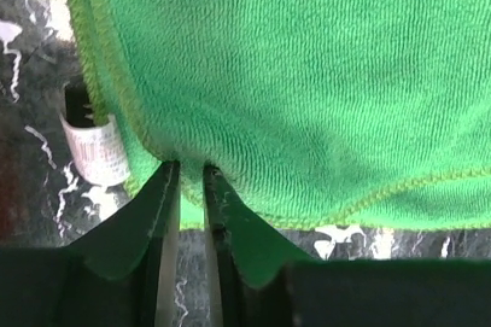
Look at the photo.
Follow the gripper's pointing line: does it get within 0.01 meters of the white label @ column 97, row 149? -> Nope
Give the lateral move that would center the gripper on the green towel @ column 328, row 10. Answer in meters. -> 0.039 meters to the right
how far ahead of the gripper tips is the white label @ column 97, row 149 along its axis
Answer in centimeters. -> Around 0.8 centimeters
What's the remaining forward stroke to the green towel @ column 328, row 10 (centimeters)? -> Around 2.8 centimeters
